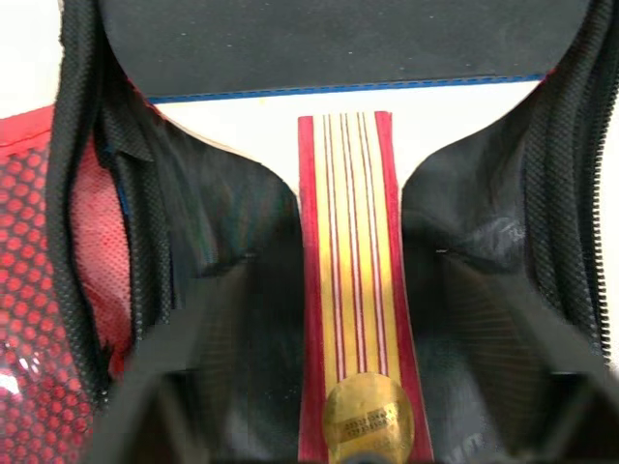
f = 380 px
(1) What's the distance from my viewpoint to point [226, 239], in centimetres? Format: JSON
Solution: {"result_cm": 11.4}
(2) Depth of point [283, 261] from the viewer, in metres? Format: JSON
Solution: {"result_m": 0.103}
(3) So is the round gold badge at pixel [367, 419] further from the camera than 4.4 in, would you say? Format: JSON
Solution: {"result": false}
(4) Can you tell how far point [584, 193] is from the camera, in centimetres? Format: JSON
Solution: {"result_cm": 12.0}
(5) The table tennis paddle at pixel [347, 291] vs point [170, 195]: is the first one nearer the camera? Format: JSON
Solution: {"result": true}
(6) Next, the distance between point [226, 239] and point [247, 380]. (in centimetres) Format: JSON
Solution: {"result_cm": 4.0}
